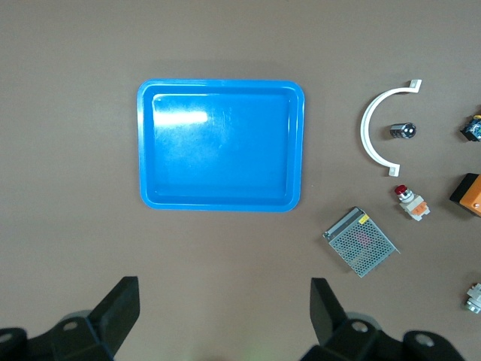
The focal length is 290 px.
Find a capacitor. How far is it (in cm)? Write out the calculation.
Location: (404, 131)
Edge pixels: (390, 130), (415, 130)
Size in pixels = 415 - 390 = 25 px
Physical size ~ 4.7 cm
Distance from the camera = focal length * physical size / size in pixels = 290 * 4.7 / 25 = 54.5 cm
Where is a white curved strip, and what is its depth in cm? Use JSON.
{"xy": [415, 86], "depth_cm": 57.8}
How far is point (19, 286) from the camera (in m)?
0.676
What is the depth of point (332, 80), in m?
0.598
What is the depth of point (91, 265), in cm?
66.6
